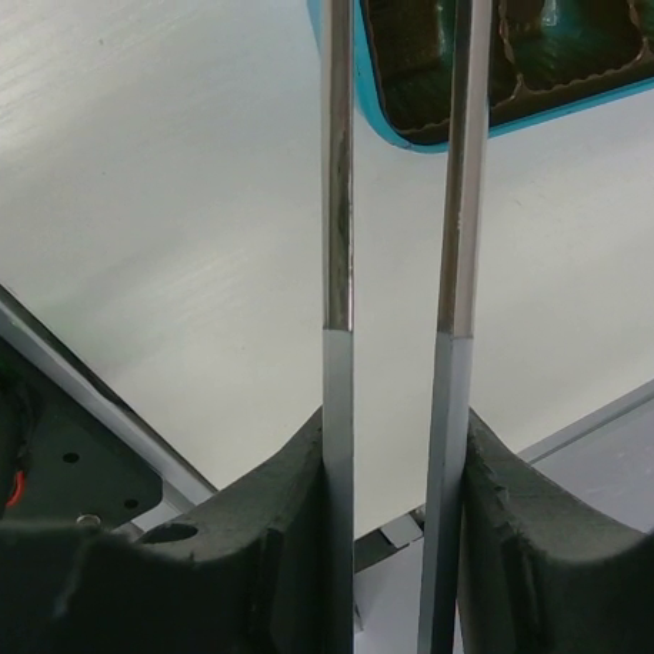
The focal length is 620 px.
Ignoring left-right and up-down, how far ahead of the fingers along the approach axis is the brown celled insert at [579, 49]? Report lengths in millimetres. Leave out the unit. 117
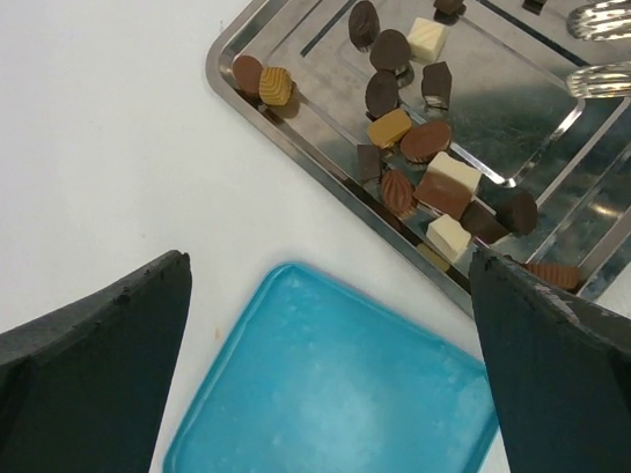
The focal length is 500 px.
Ignoring left-right and up-down, how far ahead of the fingers along the approach axis is the square stainless steel tray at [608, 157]? Report lengths in millimetres. Leave out the unit. 157
